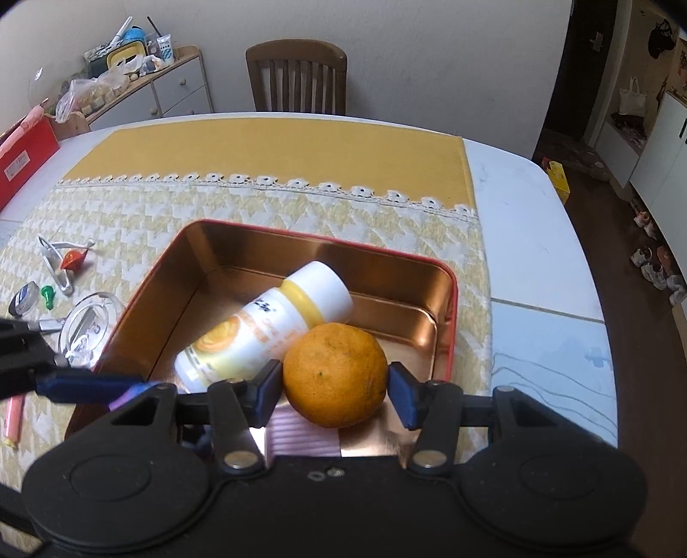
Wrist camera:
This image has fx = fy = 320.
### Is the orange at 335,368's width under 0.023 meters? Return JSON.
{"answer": false}

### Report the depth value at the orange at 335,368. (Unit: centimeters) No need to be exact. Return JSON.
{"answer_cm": 13}

